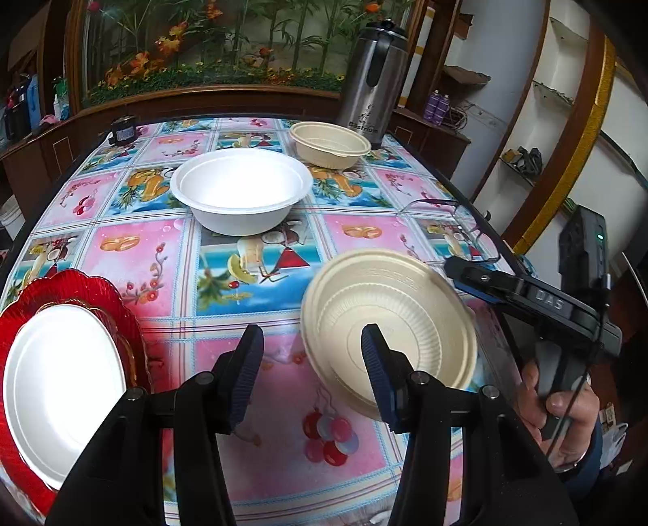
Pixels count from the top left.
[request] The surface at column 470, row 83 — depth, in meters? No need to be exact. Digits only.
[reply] 1.00
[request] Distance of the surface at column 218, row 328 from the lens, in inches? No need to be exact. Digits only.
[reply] 7
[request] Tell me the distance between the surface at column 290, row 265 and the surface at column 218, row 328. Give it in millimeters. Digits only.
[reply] 95
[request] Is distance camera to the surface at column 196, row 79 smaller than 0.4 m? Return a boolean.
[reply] false
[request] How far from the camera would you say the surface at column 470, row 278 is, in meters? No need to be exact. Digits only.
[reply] 0.17
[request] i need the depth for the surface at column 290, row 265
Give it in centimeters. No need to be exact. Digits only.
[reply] 25
